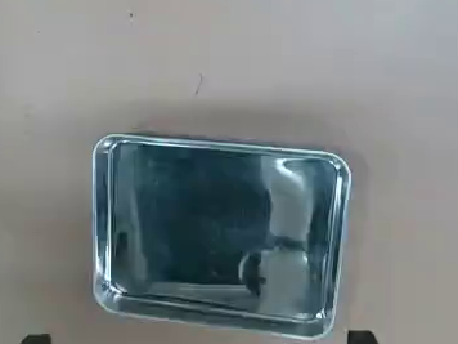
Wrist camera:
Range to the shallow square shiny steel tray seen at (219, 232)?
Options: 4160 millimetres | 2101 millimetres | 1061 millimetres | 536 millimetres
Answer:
536 millimetres
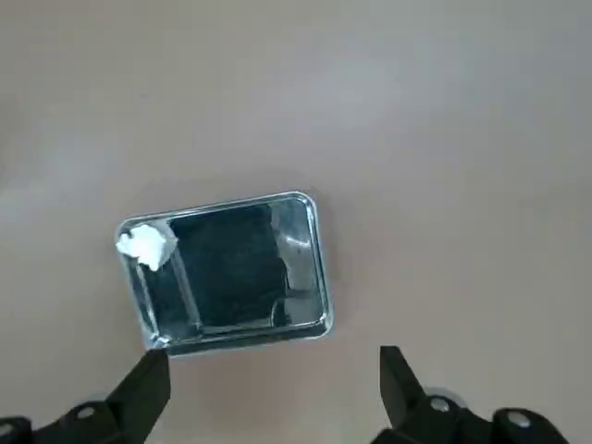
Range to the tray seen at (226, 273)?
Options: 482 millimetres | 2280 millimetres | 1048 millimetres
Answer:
482 millimetres
